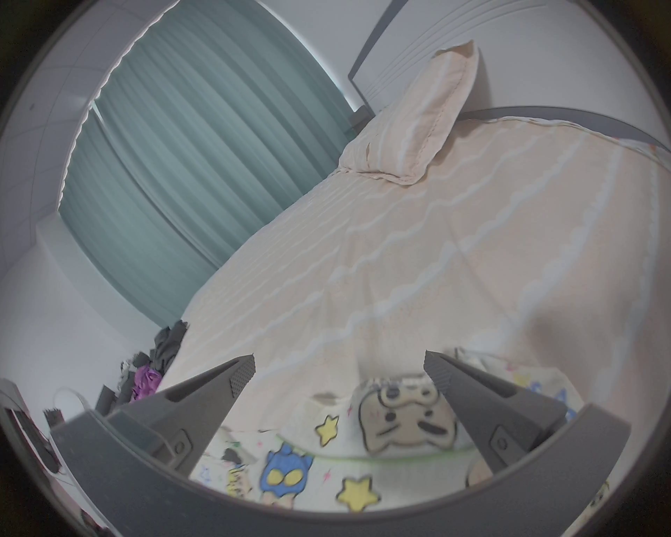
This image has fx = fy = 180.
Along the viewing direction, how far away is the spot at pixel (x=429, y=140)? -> 298 millimeters
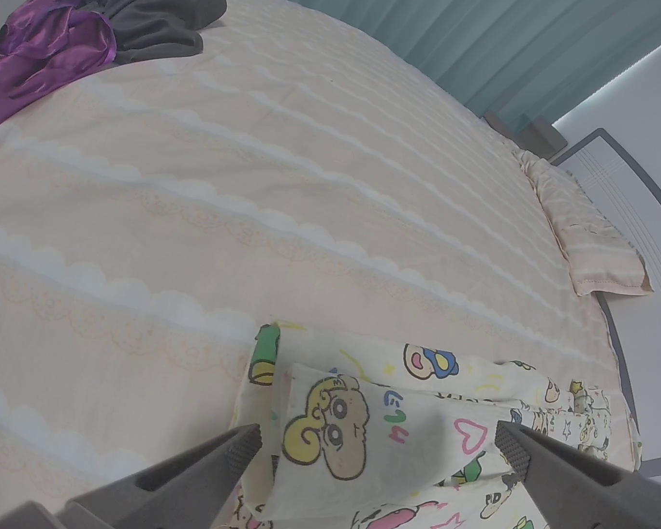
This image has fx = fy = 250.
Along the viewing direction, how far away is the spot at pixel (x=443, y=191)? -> 312 millimeters
